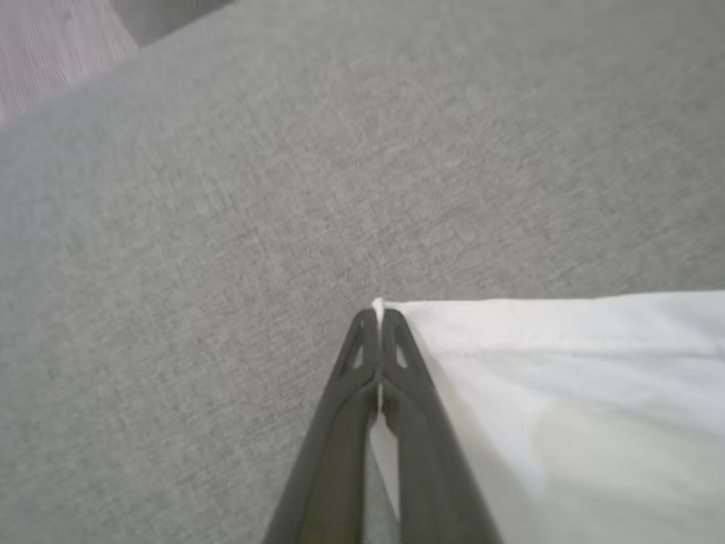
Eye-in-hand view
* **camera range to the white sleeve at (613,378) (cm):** 9.1
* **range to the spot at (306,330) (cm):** 10.4
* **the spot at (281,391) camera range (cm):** 10.1
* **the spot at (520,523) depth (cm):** 8.6
